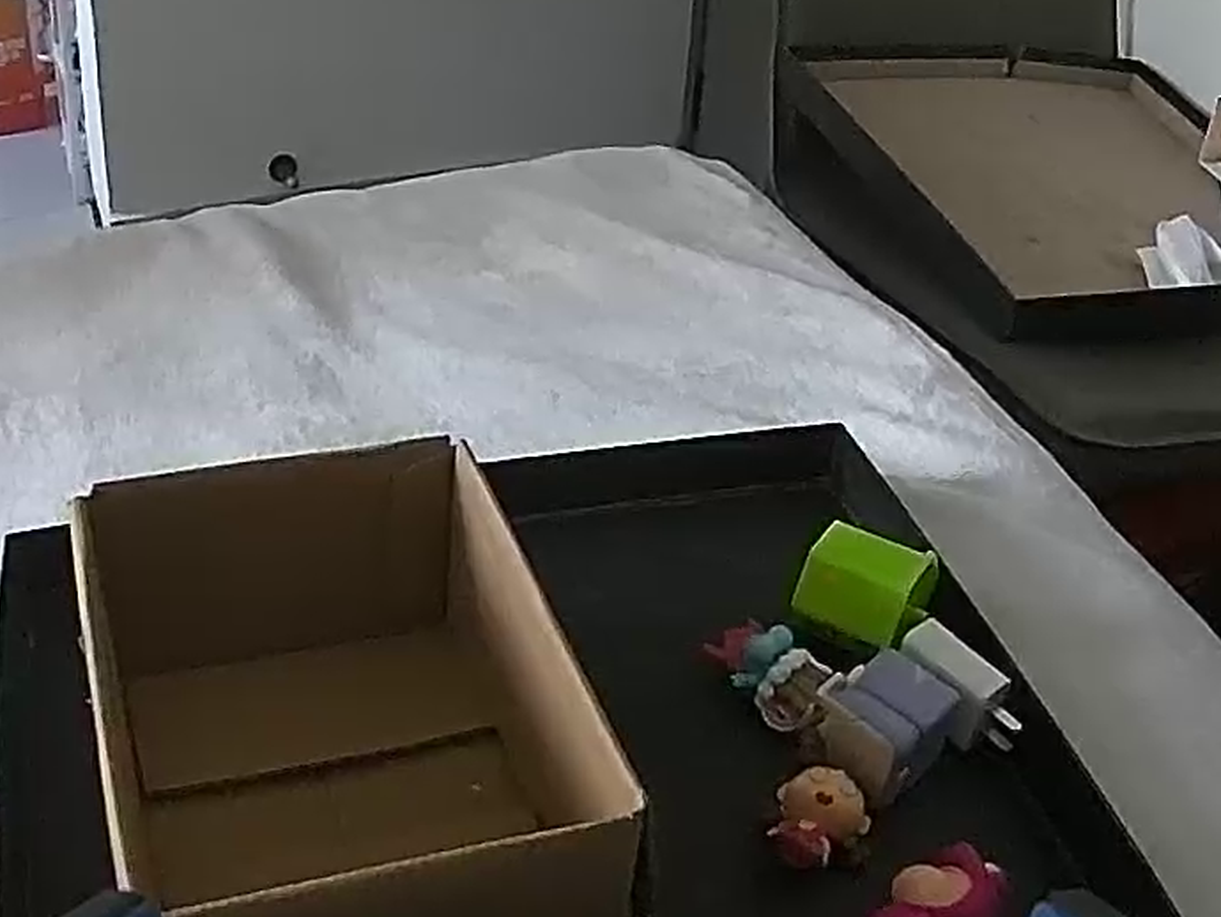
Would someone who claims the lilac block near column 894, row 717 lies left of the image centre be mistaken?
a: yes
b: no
a

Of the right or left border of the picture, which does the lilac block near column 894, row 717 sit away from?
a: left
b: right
a

